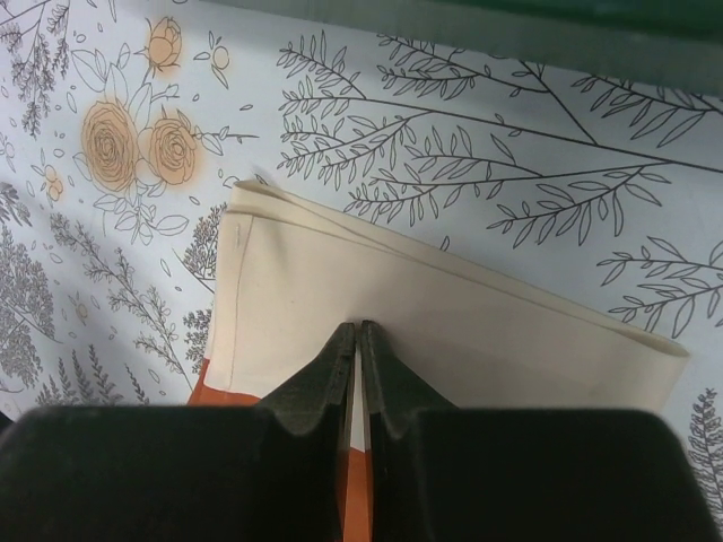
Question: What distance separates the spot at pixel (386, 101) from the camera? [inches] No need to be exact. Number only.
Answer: 5

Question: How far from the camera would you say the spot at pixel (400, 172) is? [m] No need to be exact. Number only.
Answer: 0.14

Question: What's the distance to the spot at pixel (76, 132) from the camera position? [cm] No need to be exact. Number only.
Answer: 21

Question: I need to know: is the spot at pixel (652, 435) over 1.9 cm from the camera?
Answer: Yes.

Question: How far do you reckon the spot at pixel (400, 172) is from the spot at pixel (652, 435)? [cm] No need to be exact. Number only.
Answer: 11

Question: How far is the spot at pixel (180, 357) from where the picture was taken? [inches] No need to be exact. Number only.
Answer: 8

